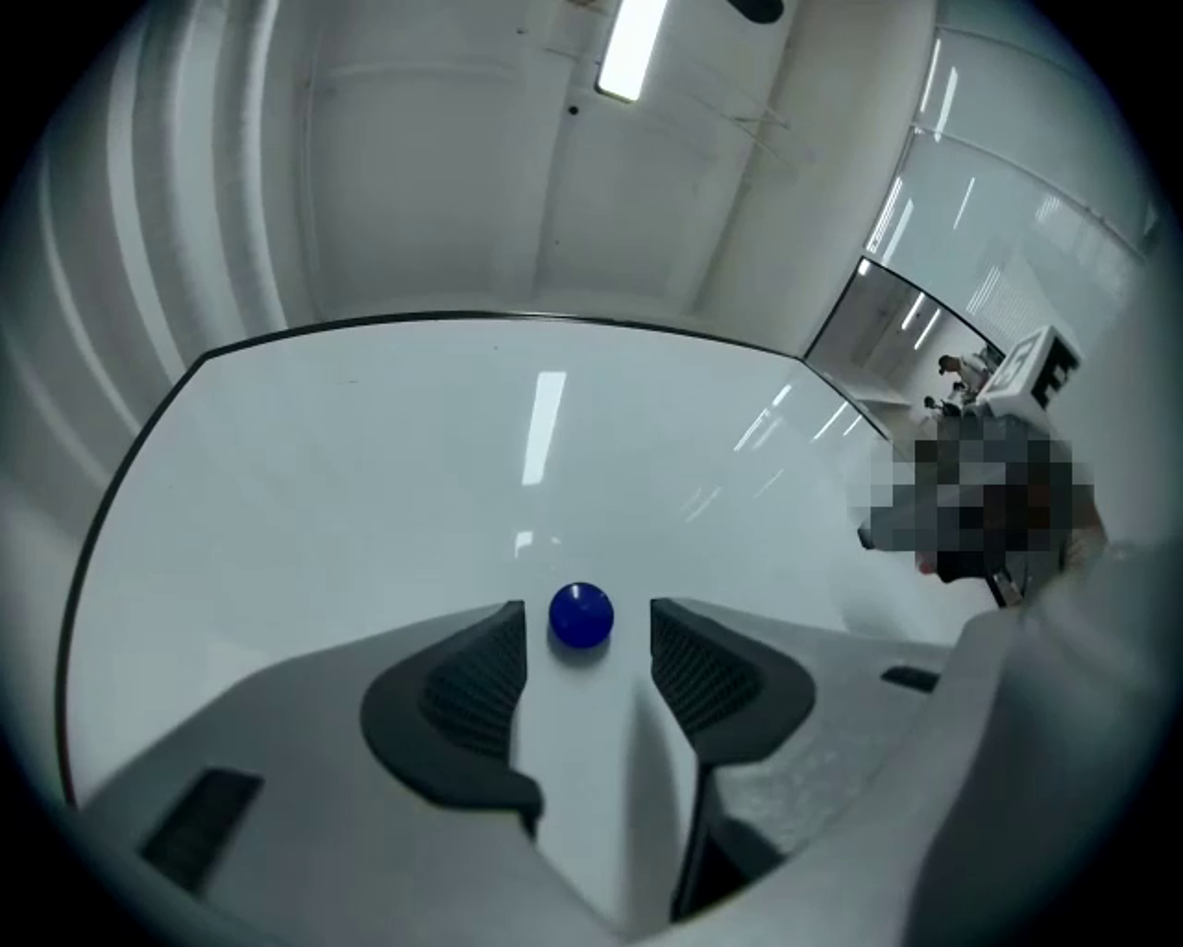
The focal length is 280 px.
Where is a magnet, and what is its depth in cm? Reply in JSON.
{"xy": [581, 616], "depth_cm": 11.3}
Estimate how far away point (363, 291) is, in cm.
127.5
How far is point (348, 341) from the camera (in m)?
0.237
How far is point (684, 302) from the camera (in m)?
2.459
